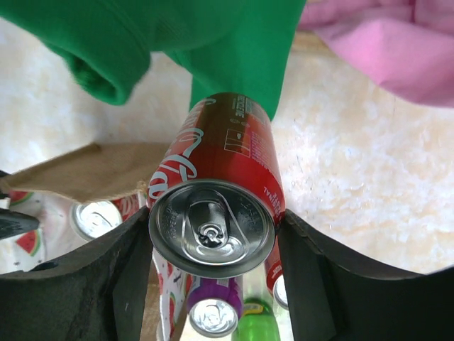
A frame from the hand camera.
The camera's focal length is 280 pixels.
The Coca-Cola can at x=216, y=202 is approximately 2.3 in in width.
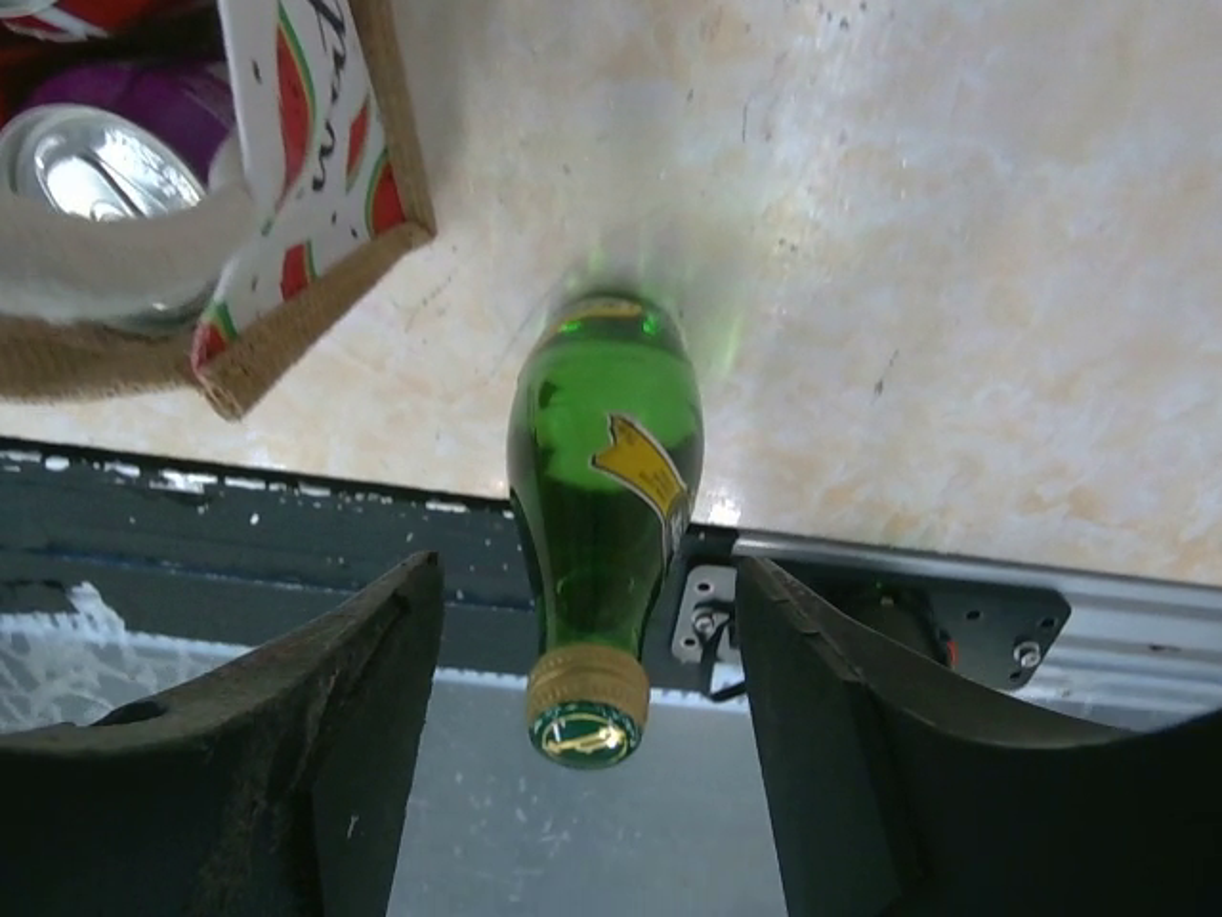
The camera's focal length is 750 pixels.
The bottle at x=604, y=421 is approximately 1.8 in in width.
